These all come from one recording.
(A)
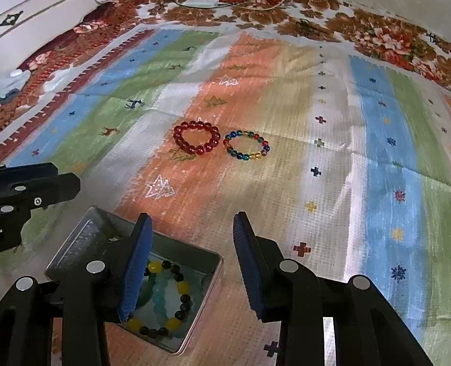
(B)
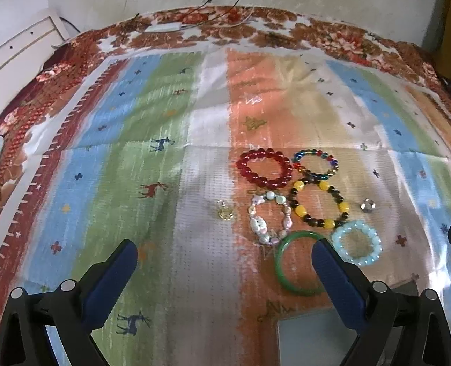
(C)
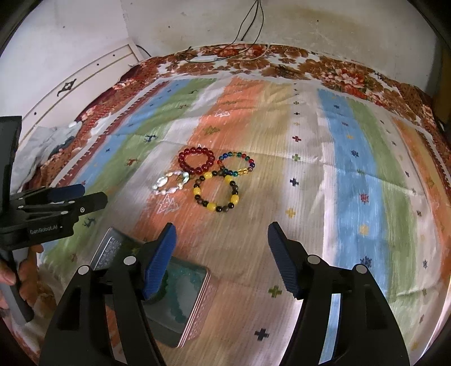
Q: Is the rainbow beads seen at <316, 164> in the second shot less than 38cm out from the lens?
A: Yep
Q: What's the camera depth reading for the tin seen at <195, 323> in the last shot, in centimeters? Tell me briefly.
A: Roughly 12.0cm from the viewpoint.
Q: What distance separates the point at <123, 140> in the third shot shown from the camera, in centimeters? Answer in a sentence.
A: The depth is 40.1cm.
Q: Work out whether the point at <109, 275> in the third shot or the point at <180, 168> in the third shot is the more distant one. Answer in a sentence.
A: The point at <180, 168> in the third shot lies farther out.
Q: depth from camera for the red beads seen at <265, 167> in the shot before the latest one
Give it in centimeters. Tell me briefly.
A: Maybe 28.5cm.
